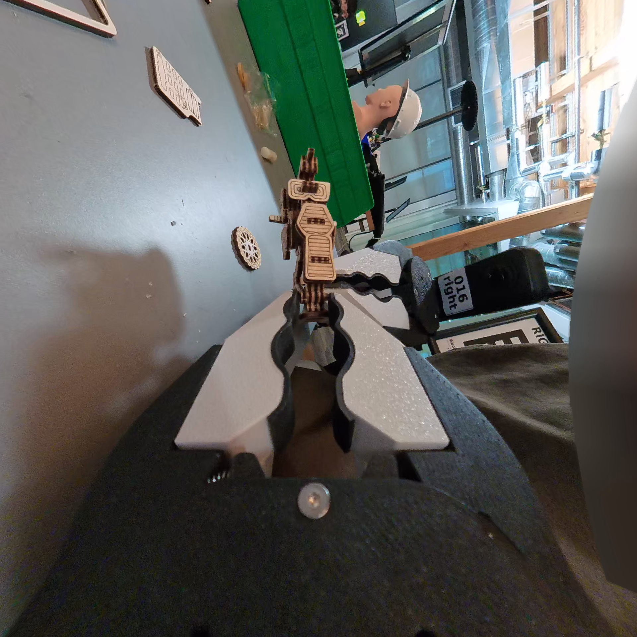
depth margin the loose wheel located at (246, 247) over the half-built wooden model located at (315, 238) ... 7 cm
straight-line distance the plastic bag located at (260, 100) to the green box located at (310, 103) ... 9 cm
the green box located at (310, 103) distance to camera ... 35 cm
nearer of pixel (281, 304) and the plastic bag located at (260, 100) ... pixel (281, 304)
